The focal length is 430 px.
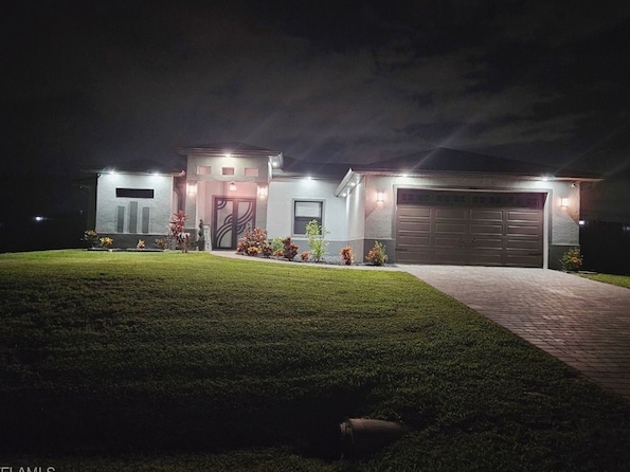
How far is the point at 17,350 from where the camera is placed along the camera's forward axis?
536 centimetres

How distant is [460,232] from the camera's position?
14776 millimetres

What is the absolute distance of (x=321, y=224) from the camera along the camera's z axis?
62.9 ft

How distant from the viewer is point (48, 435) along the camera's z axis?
429cm

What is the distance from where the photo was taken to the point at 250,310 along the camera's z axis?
672cm

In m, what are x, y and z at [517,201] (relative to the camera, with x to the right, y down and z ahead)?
(6.94, -1.18, 14.81)

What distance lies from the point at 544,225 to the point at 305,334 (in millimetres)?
11808

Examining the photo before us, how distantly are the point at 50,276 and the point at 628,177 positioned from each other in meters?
35.7

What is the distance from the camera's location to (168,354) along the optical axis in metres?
5.31

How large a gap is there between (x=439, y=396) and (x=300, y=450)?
5.00ft

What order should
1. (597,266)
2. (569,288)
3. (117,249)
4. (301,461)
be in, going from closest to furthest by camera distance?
(301,461)
(569,288)
(117,249)
(597,266)

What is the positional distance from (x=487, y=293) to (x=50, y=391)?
7814 mm

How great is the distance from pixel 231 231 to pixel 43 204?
111 ft

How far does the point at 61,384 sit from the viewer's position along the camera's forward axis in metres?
4.75

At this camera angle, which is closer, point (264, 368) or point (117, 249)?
point (264, 368)

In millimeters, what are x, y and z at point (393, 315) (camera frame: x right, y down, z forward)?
(1237, 1263, 6820)

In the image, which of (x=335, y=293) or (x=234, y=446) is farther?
(x=335, y=293)

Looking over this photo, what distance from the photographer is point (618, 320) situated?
7.08 m

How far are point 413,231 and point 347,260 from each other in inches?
108

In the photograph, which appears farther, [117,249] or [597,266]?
[597,266]

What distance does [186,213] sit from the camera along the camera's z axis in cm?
1699

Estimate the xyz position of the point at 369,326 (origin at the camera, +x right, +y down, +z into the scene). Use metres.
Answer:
(0.79, 1.32, 6.30)

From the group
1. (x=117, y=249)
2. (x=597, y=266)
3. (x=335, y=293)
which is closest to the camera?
(x=335, y=293)
